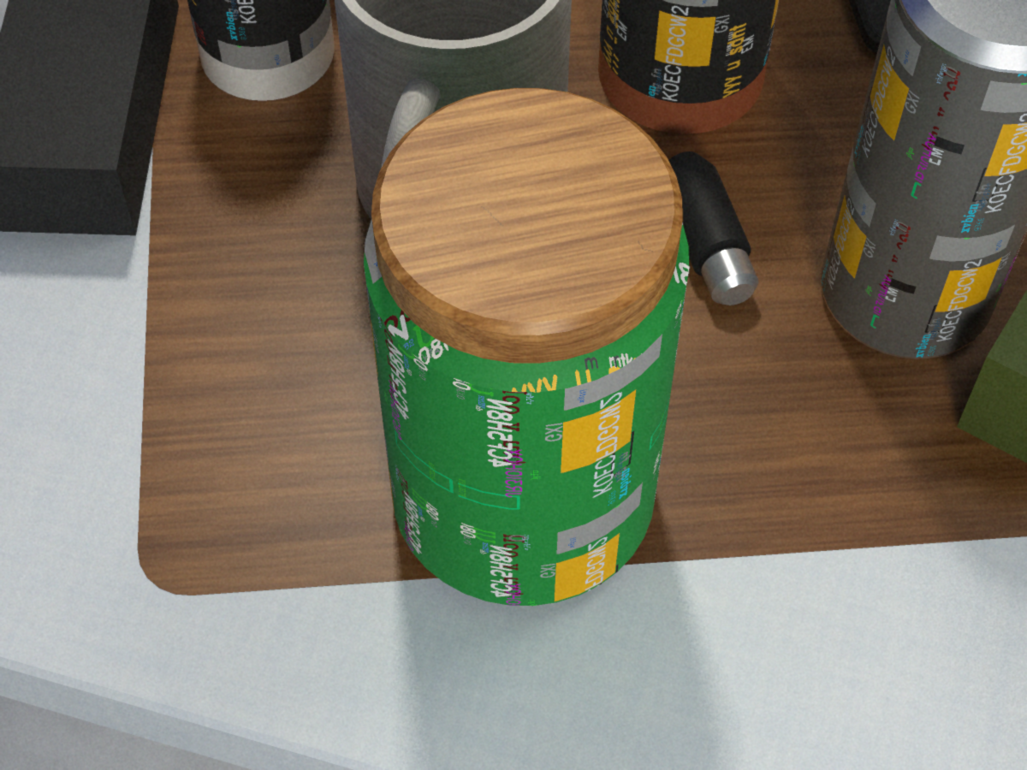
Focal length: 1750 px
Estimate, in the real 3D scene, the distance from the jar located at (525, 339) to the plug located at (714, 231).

0.173 m

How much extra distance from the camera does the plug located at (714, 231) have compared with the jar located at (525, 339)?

0.158 m

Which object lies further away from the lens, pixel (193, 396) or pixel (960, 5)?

pixel (193, 396)

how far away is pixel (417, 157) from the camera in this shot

0.392 m

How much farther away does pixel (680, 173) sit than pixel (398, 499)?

0.072 m

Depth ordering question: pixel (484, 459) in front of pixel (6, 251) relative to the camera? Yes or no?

yes

